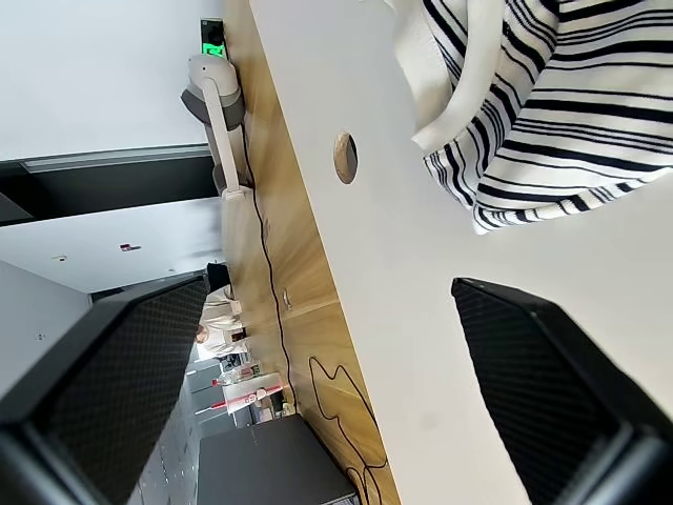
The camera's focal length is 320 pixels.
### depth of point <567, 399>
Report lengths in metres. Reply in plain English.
0.054 meters, roughly.

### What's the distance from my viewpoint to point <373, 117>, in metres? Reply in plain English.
I'd estimate 0.259 meters.

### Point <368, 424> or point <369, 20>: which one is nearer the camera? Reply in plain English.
Point <369, 20> is closer to the camera.

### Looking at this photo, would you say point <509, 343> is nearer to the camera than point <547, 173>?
yes

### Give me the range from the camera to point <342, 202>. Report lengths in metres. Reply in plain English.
Approximately 0.342 meters.

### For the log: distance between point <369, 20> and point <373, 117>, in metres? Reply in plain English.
Approximately 0.066 meters.

